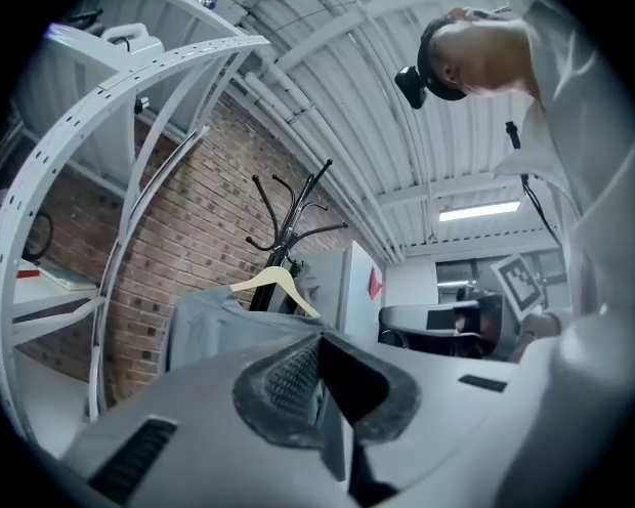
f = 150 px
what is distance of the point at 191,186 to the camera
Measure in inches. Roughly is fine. approximately 26in
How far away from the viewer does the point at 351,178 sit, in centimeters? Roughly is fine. approximately 156cm
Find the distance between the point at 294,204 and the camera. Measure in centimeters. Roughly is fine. approximately 61cm
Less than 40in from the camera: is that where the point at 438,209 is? no
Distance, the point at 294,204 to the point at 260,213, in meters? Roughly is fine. approximately 0.53m
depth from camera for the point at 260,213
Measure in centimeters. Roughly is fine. approximately 103cm
